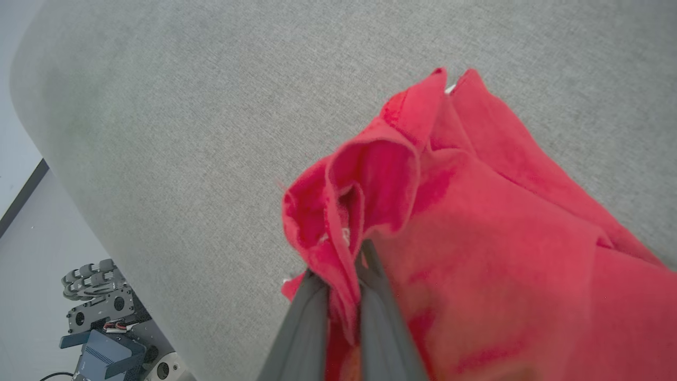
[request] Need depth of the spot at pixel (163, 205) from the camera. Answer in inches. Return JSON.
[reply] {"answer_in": 8.4}
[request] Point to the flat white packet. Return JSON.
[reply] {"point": null}
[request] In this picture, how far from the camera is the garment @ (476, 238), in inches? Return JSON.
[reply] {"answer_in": 5.4}
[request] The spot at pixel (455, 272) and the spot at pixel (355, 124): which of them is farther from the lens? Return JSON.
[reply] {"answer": "spot at pixel (355, 124)"}
